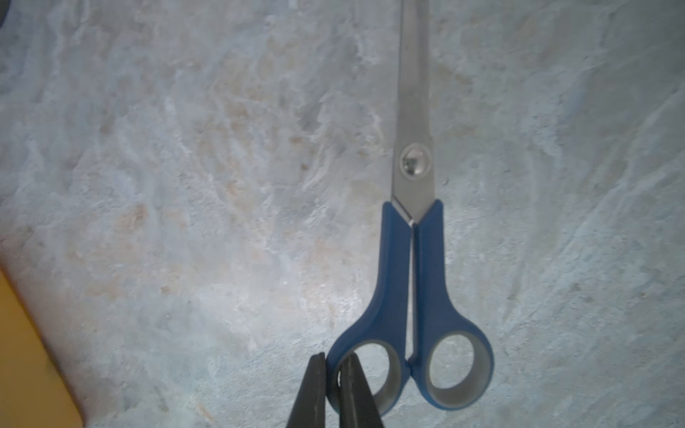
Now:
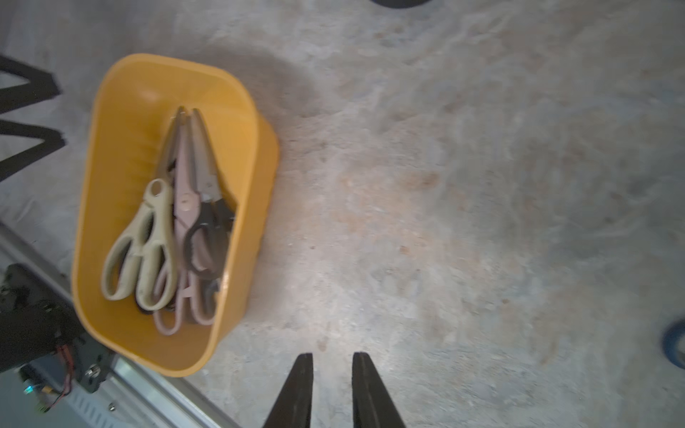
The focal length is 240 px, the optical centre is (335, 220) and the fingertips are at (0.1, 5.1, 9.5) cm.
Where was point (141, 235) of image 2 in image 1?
out of view
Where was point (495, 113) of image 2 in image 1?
[147, 112]
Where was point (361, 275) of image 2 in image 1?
[149, 332]
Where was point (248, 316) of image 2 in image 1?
[92, 417]
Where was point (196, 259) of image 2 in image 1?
out of view
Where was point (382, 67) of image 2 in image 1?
[18, 118]
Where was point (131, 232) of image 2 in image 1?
out of view
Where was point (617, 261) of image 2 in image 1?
[333, 202]
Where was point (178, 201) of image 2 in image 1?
out of view
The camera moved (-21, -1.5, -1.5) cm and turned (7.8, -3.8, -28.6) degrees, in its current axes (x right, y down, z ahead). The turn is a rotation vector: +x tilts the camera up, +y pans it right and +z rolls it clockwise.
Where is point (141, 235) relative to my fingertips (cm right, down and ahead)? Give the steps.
Same point in image 1: out of view, so can't triangulate
Estimated depth ≈ 24.3 cm
Right of the camera = (x − centre x) × depth / focal length = (141 − 335) × 24.3 / 240 = -19.6 cm
Down from the camera = (y − centre y) × depth / focal length = (235 − 220) × 24.3 / 240 = 1.5 cm
From the fingertips = (right, down, depth) − fingertips = (-19.6, 1.5, 24.3) − (0.1, 5.1, 9.5) = (-19.7, -3.6, 14.8) cm
Between the fingers? no
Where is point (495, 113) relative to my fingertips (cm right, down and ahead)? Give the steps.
Same point in image 1: (147, 112)
Lens distortion: small
Without the rotation = (147, 112) rotated by (-7.8, 3.8, 28.6) degrees = (240, 88)
Disparity in x = 240 − 495 = -255 px
Pixels from centre = 240 − 335 = -95 px
Depth = (focal length × move right − pixels from centre × move ahead) / disparity = (240 × (-21) − (-95) × (-1.5)) / (-255) = (-5040 − 142.5) / (-255) = -5182.5 / (-255) = 20.3 cm
Right of the camera ≈ 13.6 cm
Down from the camera ≈ -8.4 cm
From the fingertips = (right, down, depth) − fingertips = (13.6, -8.4, 20.3) − (0.1, 5.1, 9.5) = (13.5, -13.5, 10.8) cm
Between the fingers? no
